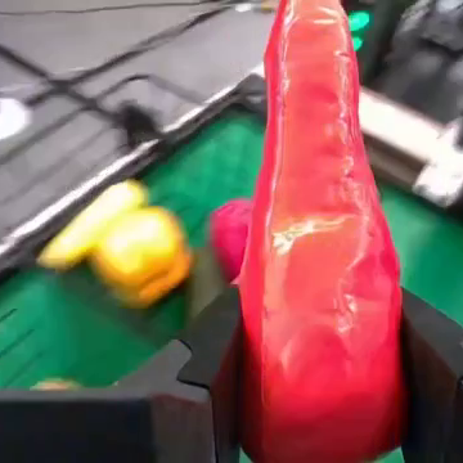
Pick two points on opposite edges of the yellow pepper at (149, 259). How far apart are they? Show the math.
Physical size ≈ 7.8 cm
Opposite edges: (114, 224), (176, 286)
Apparent size = √((176 − 114)² + (286 − 224)²) = 88 px
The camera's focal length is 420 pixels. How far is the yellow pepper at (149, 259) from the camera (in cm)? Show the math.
Depth = focal length × physical size ÷ apparent size = 420 × 7.8 ÷ 88 = 37.2 cm
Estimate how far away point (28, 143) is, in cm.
169.1
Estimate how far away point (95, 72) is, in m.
2.068
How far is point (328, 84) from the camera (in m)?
0.113
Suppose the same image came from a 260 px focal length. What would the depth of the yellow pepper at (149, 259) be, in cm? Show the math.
Depth = focal length × physical size ÷ apparent size = 260 × 7.8 ÷ 88 = 23.0 cm
